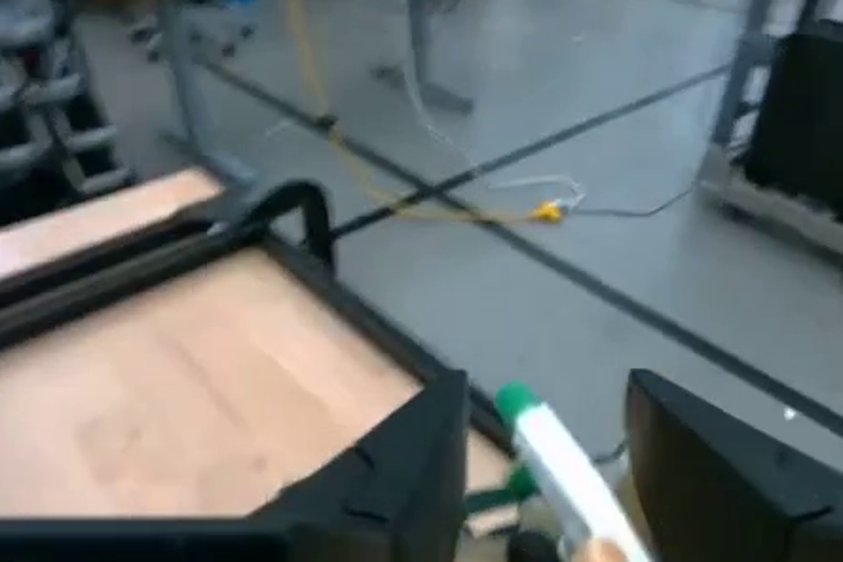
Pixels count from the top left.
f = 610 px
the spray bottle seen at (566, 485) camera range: 224 mm.
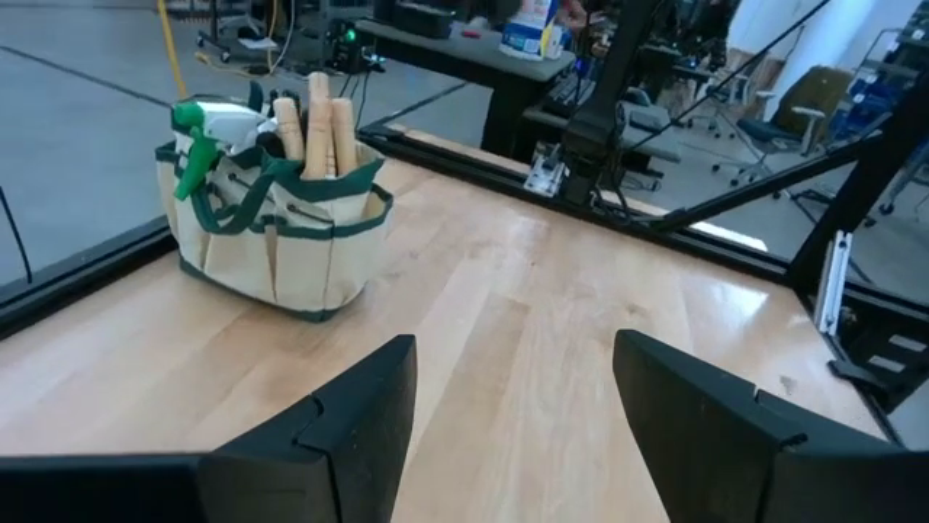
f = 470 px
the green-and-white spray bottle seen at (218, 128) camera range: 350 mm.
